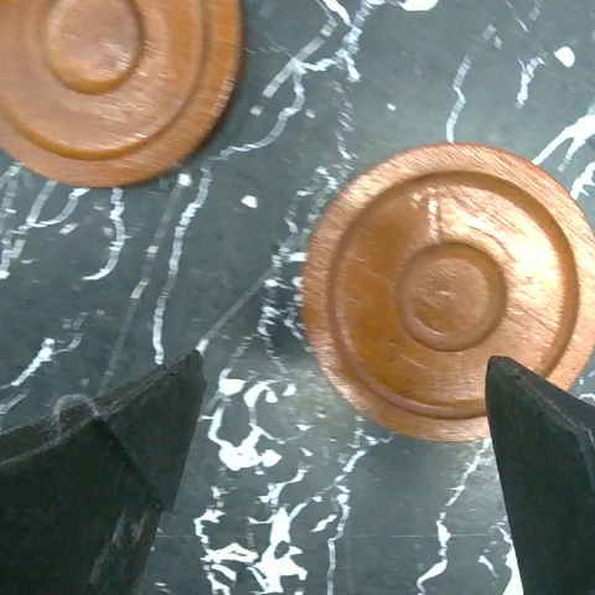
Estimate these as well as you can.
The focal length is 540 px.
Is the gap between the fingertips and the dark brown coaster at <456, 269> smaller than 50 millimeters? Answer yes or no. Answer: No.
